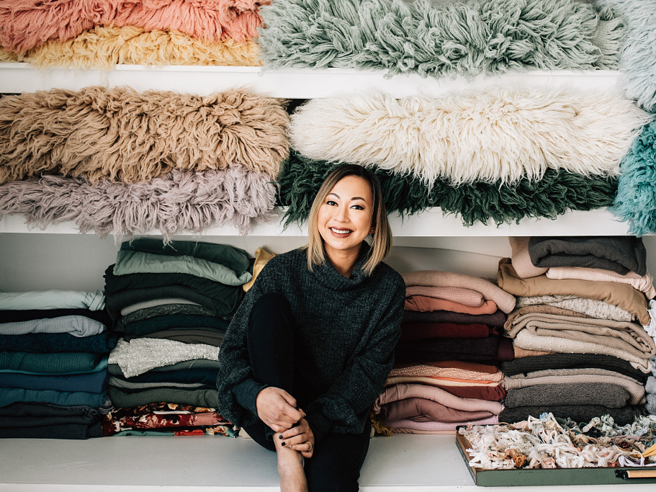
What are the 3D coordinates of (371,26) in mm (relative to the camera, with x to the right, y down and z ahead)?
(109, -546, 1254)

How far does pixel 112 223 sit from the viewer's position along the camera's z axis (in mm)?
1269

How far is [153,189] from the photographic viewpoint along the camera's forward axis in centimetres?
127

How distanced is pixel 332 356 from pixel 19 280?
1.08 m

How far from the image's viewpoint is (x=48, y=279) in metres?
1.65

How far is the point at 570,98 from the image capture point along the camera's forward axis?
1260 millimetres

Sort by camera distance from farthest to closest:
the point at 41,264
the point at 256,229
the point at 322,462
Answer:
1. the point at 41,264
2. the point at 256,229
3. the point at 322,462

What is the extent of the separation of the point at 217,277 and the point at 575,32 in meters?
1.14

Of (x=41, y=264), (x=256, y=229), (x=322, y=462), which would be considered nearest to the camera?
(x=322, y=462)

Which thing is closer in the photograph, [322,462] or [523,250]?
[322,462]

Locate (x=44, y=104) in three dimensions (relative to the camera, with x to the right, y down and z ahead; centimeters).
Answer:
(-71, -35, 126)

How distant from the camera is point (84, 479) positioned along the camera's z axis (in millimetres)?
1180

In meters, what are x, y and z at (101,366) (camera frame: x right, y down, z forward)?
(-0.63, 0.34, 1.41)

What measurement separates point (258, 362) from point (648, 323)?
43.5 inches

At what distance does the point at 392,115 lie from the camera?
124 cm

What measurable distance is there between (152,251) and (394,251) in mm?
766

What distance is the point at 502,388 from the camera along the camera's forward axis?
56.4 inches

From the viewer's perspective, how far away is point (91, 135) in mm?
1254

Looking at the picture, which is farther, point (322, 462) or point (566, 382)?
point (566, 382)

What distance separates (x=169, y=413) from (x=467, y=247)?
1051 millimetres

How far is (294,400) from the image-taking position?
110 centimetres

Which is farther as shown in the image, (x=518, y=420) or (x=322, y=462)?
(x=518, y=420)

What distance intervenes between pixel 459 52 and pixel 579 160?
1.31ft
